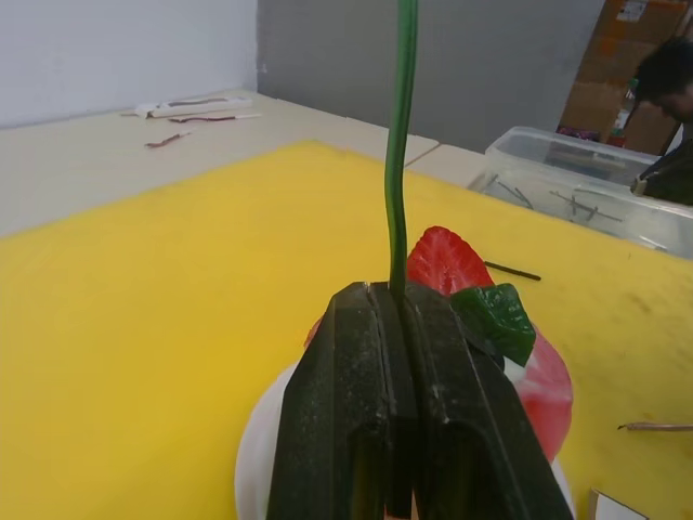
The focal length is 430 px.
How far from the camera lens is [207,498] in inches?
6.20

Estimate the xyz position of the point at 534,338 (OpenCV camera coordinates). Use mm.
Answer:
(49, 21, 111)

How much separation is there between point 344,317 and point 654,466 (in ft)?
0.65

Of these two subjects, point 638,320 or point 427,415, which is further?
point 638,320

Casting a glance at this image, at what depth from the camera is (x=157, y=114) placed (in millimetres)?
605

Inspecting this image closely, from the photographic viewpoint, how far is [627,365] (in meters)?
0.24

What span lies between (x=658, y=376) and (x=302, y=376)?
0.840 ft

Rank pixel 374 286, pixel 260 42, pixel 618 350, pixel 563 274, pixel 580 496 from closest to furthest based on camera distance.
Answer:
pixel 374 286 < pixel 580 496 < pixel 618 350 < pixel 563 274 < pixel 260 42

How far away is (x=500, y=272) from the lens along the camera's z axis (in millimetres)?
314

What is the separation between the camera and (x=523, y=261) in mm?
336

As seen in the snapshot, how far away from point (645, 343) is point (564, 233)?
0.503 ft

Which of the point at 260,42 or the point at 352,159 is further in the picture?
the point at 260,42

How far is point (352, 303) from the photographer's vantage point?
7.5 centimetres

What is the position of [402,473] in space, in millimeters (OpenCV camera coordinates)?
(8, 31, 60)

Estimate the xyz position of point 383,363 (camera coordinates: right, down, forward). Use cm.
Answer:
(0.6, 1.6, 6.3)

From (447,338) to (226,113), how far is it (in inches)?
26.58

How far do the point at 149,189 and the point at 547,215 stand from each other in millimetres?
390

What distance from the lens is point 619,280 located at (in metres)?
0.33

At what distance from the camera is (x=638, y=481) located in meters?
0.18

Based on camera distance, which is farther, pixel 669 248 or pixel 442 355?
pixel 669 248

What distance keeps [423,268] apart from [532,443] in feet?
0.27

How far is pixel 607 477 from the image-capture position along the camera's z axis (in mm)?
180

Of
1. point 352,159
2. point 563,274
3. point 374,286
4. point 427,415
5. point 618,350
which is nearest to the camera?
point 427,415
